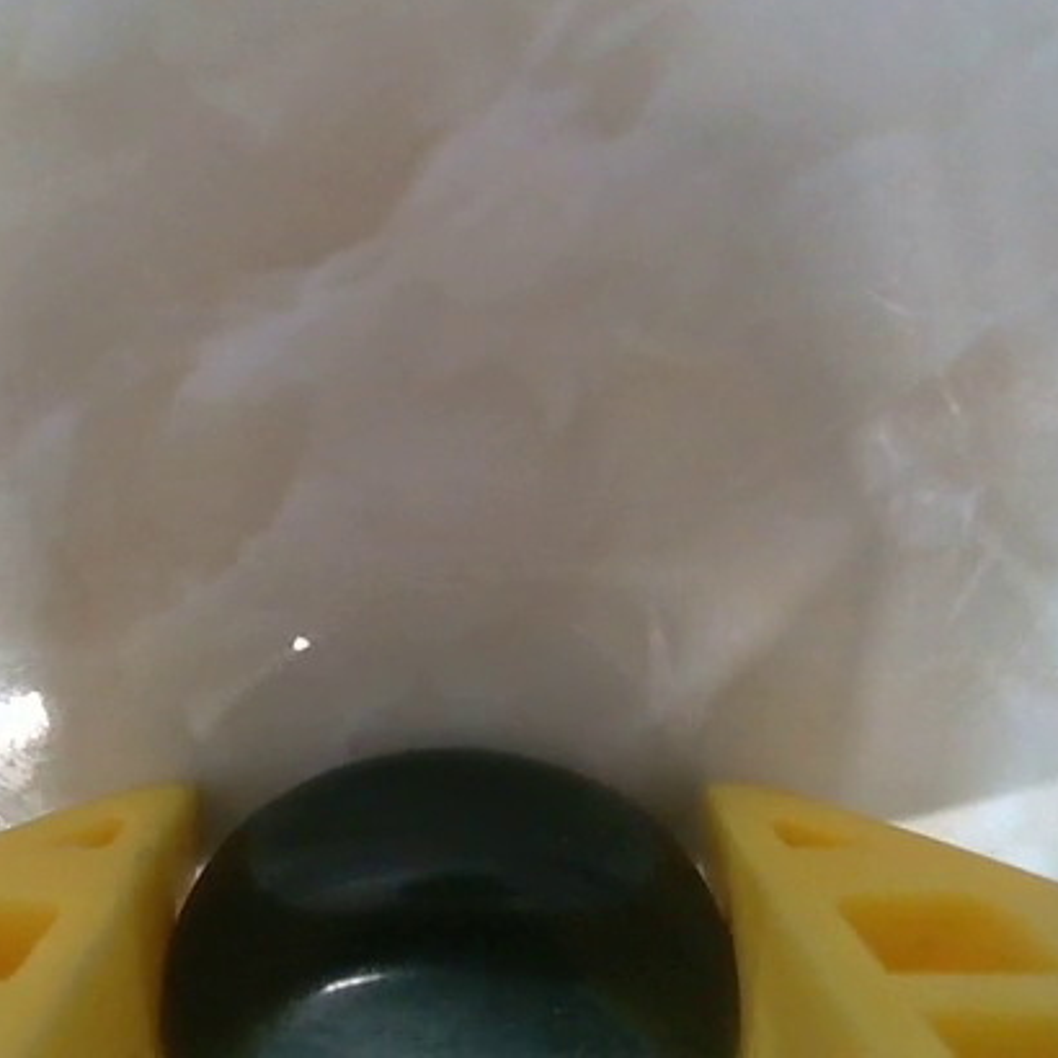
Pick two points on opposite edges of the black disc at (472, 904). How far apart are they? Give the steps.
Real size ≈ 4.3 cm
Edges: (187, 904), (713, 904)
Apparent size = 713 - 187 = 526 px
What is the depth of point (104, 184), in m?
0.07
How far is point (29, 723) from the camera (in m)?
0.09
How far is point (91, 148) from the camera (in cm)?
6.8
